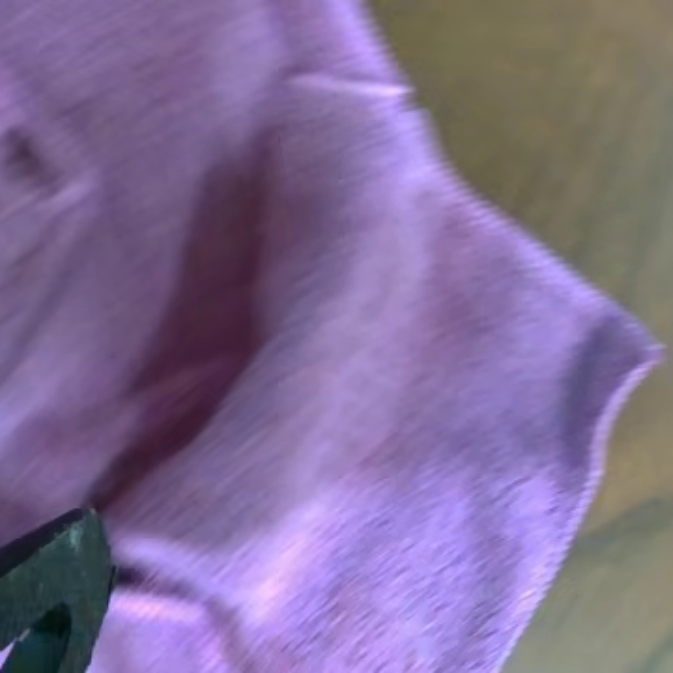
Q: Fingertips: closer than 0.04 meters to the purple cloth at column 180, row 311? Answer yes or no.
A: No.
